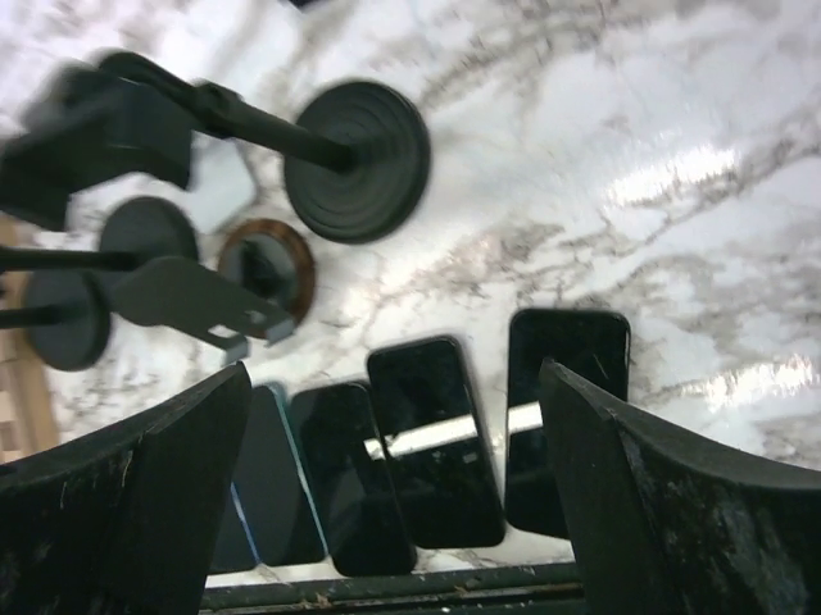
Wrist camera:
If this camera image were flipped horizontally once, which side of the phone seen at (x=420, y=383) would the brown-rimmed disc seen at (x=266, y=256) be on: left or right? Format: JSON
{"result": "right"}
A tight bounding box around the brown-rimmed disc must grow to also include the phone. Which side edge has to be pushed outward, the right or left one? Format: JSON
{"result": "right"}
